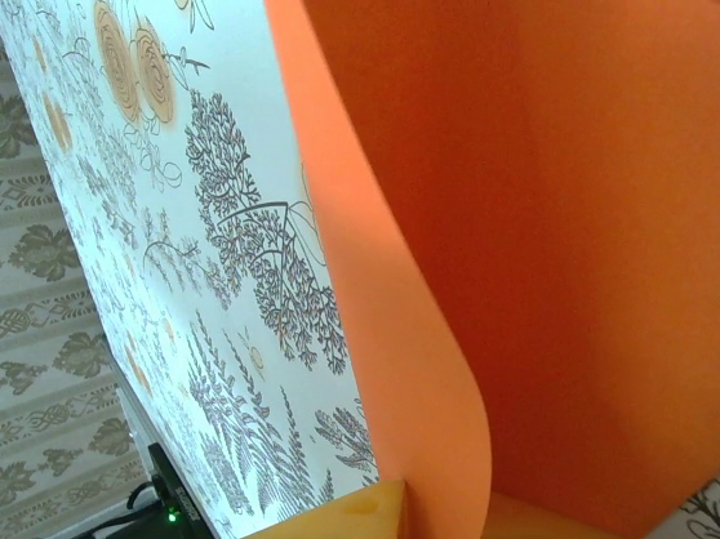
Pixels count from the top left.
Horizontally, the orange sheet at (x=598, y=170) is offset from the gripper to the right.
